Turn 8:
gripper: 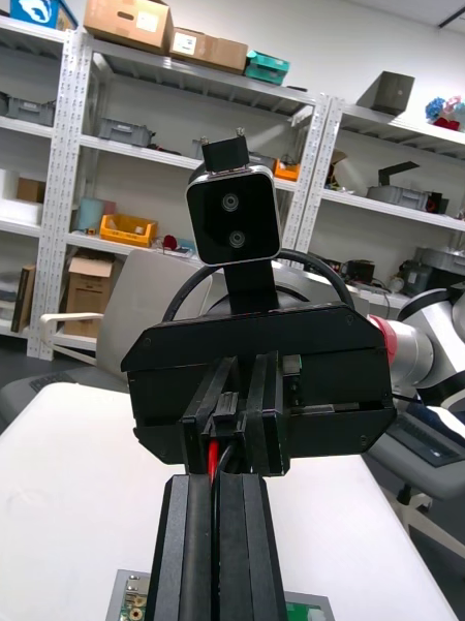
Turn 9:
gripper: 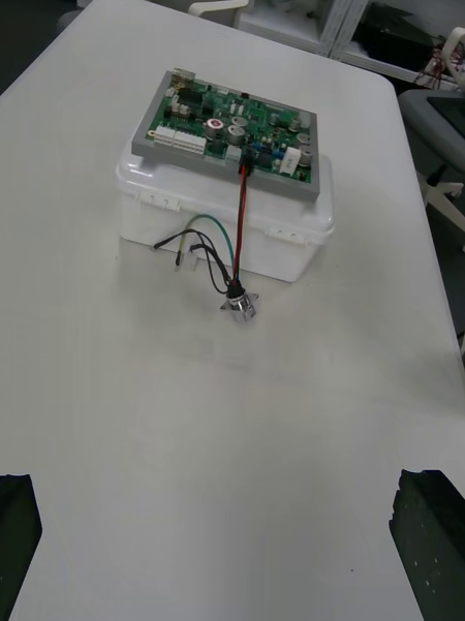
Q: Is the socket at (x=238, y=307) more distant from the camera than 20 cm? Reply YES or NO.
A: YES
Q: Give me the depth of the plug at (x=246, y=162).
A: 41 cm
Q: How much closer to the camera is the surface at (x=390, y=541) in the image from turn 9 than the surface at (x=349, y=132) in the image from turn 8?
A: 233 cm
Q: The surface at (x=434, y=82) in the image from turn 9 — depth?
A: 242 cm
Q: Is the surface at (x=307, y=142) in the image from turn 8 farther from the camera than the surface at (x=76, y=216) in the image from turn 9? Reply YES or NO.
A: YES
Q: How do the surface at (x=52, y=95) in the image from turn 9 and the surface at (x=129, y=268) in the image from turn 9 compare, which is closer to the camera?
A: the surface at (x=129, y=268) in the image from turn 9
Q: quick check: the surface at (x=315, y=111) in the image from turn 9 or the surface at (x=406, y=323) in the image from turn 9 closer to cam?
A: the surface at (x=406, y=323) in the image from turn 9
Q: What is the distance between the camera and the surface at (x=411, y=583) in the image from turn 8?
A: 60 cm
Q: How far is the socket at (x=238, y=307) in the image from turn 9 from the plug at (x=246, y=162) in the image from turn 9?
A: 15 cm
